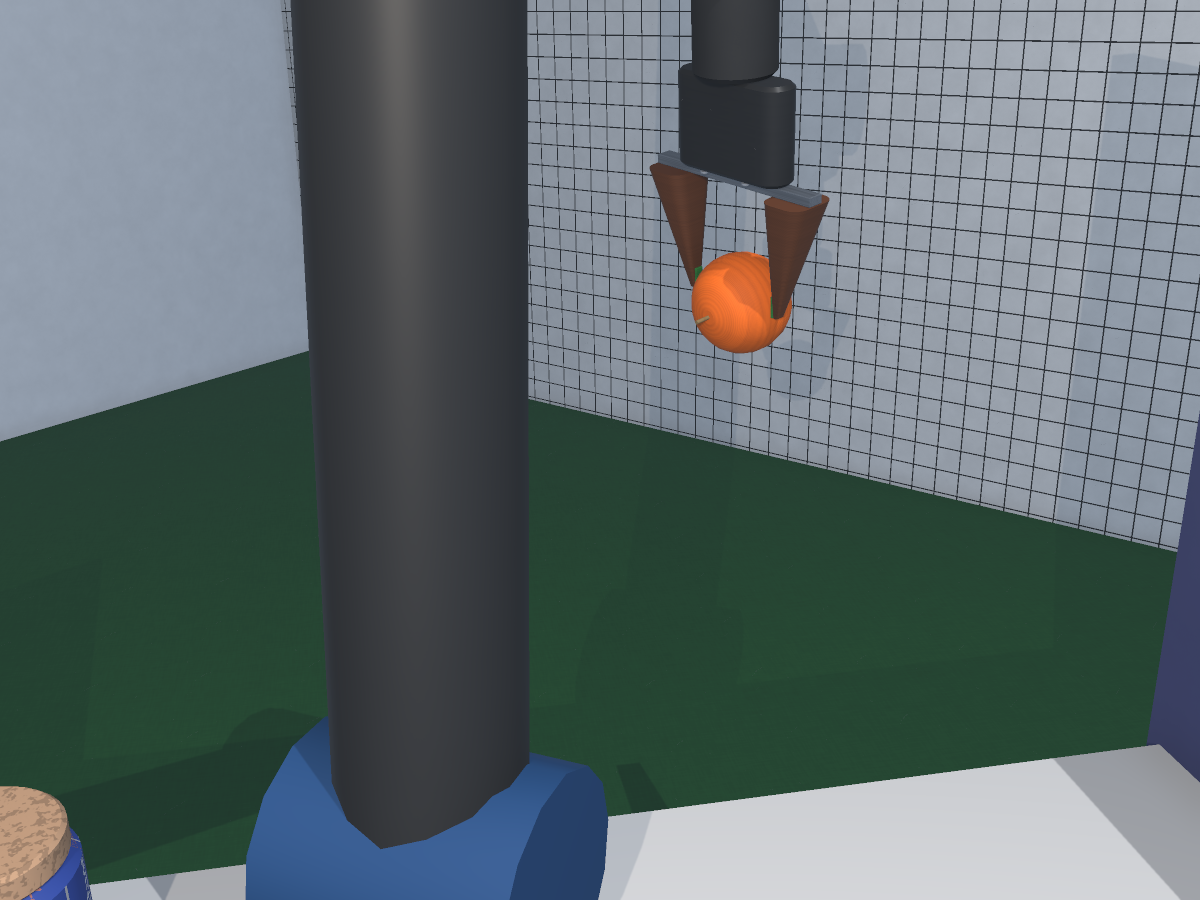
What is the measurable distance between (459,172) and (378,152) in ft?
0.08

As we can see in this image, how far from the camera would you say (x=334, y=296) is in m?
0.40

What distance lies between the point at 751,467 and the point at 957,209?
0.80 m

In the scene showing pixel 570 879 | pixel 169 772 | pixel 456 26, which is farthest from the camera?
pixel 169 772

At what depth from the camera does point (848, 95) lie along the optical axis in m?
2.76

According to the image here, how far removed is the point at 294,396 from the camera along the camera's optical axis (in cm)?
370.1

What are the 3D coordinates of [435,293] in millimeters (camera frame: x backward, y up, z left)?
(-397, 50, 52)

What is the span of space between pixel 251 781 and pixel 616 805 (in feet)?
1.85

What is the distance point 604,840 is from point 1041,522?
2.44m

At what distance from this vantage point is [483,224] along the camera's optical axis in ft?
1.31

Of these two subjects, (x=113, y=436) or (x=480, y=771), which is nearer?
(x=480, y=771)

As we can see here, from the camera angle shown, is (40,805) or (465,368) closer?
(465,368)

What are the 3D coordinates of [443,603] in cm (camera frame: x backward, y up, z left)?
(-42.7, -5.2, 5.3)

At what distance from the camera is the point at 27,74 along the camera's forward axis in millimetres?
3236

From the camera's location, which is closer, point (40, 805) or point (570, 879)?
point (570, 879)

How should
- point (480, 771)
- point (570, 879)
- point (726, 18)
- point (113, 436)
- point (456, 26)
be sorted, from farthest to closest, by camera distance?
1. point (113, 436)
2. point (726, 18)
3. point (570, 879)
4. point (480, 771)
5. point (456, 26)

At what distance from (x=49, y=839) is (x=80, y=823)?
56.33 inches

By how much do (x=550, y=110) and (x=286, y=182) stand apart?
109.1 centimetres

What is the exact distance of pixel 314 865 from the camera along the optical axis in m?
0.46

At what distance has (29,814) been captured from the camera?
1.845 ft

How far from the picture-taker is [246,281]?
12.820 feet

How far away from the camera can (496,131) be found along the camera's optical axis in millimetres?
394

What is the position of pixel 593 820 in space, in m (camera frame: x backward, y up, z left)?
(-0.503, -0.149, 0.003)
